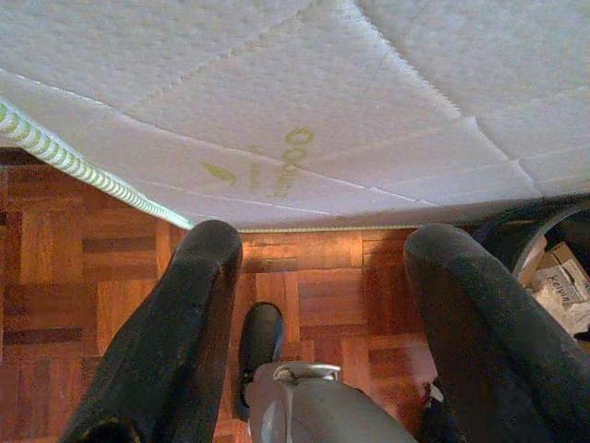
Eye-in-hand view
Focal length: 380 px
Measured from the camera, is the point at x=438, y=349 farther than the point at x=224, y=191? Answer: No.
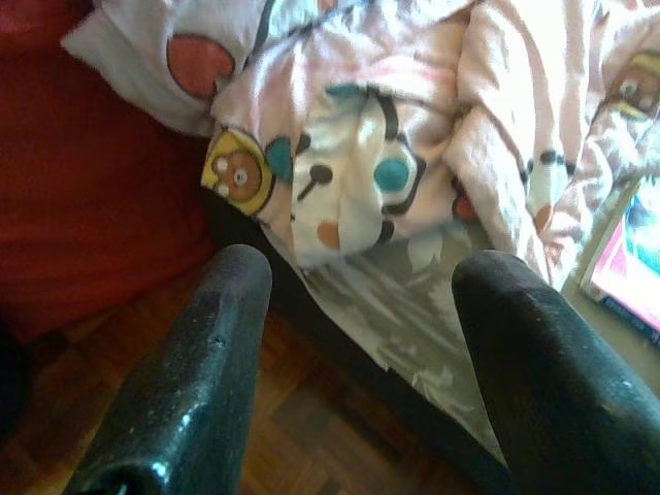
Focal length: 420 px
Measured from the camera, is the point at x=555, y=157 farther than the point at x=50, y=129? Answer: No.
